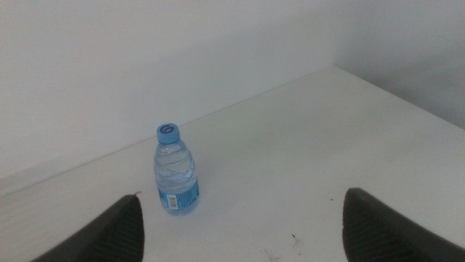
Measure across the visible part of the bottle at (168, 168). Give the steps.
Real size ~ 6.0 cm
Edges: (154, 171), (194, 163)
Apparent size = sqrt((194 - 154)**2 + (171 - 163)**2) = 41 px
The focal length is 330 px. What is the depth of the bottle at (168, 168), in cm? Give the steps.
Distance from the camera = focal length * real size / apparent size = 330 * 6.0 / 41 = 48.3 cm
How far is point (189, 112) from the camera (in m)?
0.75
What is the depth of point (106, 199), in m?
0.59
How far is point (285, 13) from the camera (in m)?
0.74
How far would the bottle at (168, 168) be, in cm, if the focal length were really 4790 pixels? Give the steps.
Distance from the camera = focal length * real size / apparent size = 4790 * 6.0 / 41 = 701.0 cm
